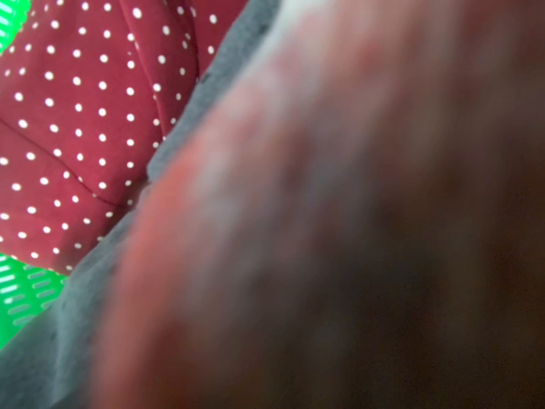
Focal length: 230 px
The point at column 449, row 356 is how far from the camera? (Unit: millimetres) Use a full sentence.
The point at column 449, row 356 appears at a camera distance of 42 mm.
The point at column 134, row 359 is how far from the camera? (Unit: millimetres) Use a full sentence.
The point at column 134, row 359 appears at a camera distance of 56 mm.
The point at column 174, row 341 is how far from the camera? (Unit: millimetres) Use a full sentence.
The point at column 174, row 341 appears at a camera distance of 54 mm.
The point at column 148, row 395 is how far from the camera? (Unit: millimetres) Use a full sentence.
The point at column 148, row 395 appears at a camera distance of 53 mm.
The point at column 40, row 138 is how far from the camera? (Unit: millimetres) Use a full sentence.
The point at column 40, row 138 appears at a camera distance of 107 mm.
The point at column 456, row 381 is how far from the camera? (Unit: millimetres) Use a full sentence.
The point at column 456, row 381 appears at a camera distance of 42 mm.
